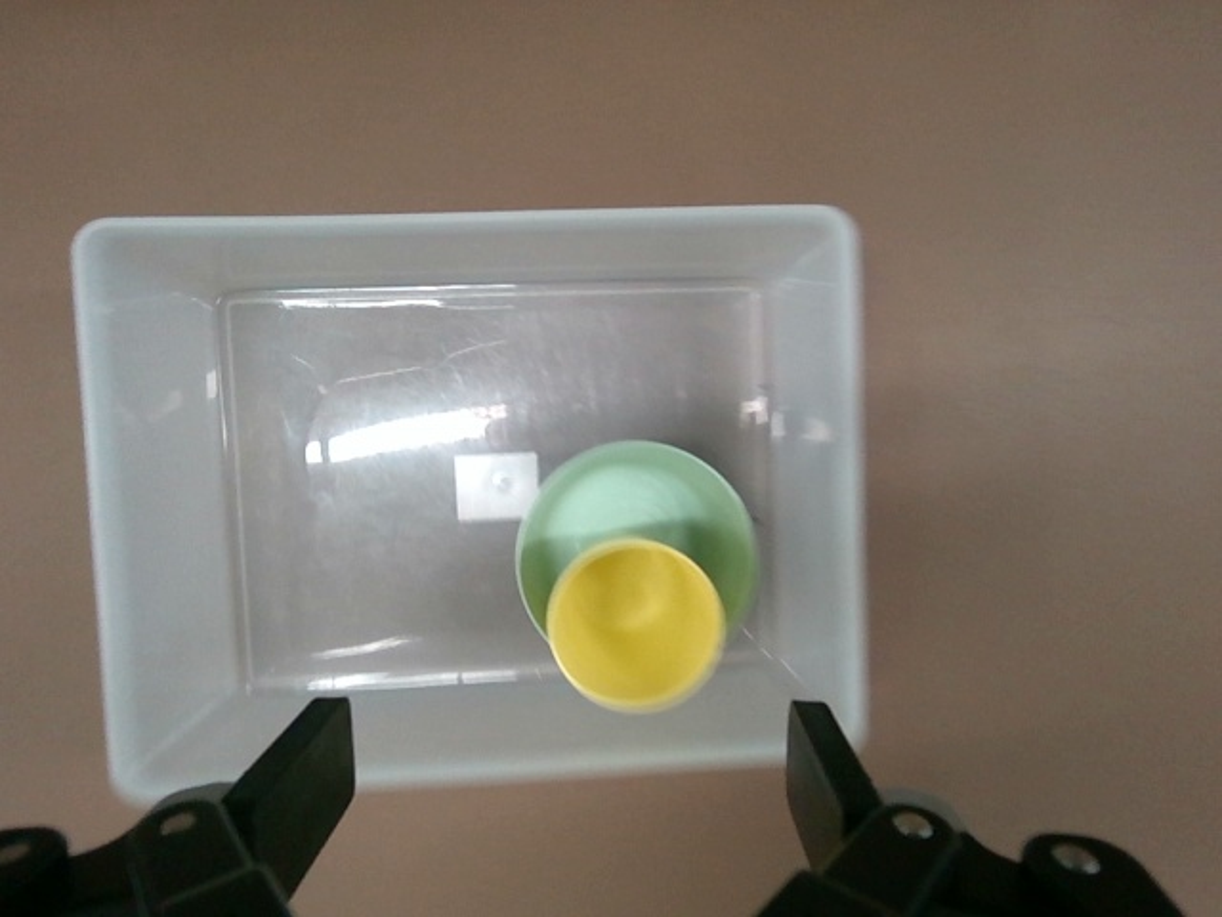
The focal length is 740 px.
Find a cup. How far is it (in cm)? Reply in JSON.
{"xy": [634, 623], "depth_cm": 36.5}
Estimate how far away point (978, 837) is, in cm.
43.8
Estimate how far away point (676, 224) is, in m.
0.317
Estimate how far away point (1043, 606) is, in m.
0.436
